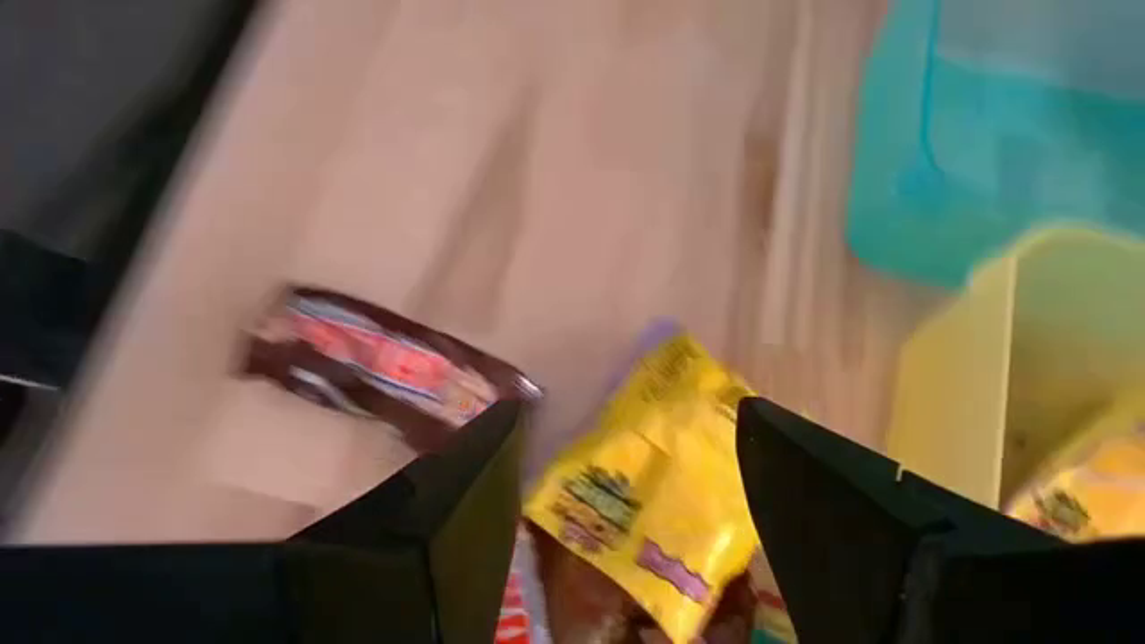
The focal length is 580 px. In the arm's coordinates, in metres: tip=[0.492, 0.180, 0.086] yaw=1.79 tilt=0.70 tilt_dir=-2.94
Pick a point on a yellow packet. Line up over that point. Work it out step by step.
Yellow packet: at (644, 483)
Where the gripper would land: (617, 457)
Offset right in the image ≈ 0.008 m
Offset up in the image ≈ -0.007 m
Image right, in the arm's axes = (cos(yaw), sin(yaw)) = (cos(1.79), sin(1.79)) = (-0.217, 0.976)
Image up, in the arm's axes = (-sin(yaw), cos(yaw)) = (-0.976, -0.217)
Move = offset right * image right + offset up * image up = 0.008 * (-0.217, 0.976) + (-0.007) * (-0.976, -0.217) = (0.005, 0.009) m
Target = tip + move = (0.492, 0.180) + (0.005, 0.009) = (0.497, 0.189) m
Distance to move = sqrt(0.005^2 + 0.009^2) = 0.010 m
Lined up before moving (within 0.02 m)? 0.010 < 0.02, so yes
